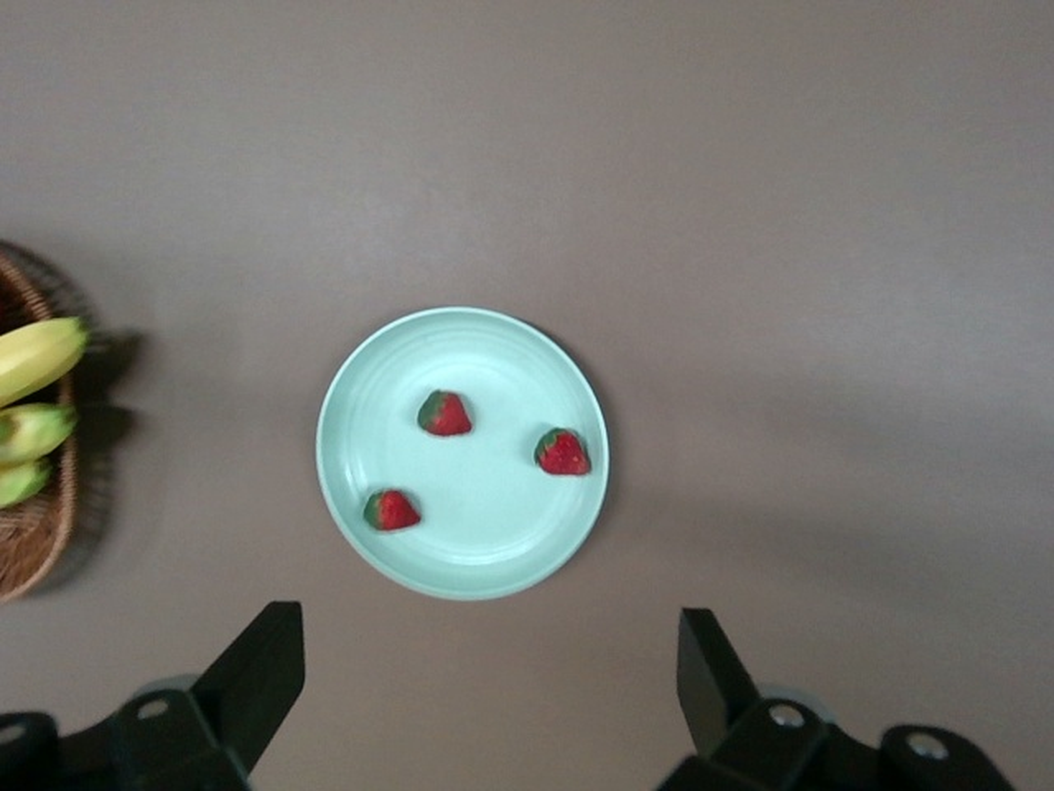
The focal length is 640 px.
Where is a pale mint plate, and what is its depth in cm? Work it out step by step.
Position in the image: (494, 346)
Endpoints: (396, 320), (529, 587)
Apparent span = √((529 - 396)² + (587 - 320)²) = 298 px
True span ≈ 20.1 cm
Distance = focal length × true span / apparent span = 640 × 20.1 / 298 = 43.2 cm
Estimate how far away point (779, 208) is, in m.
0.406
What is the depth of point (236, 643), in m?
0.127
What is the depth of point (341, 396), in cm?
43.4
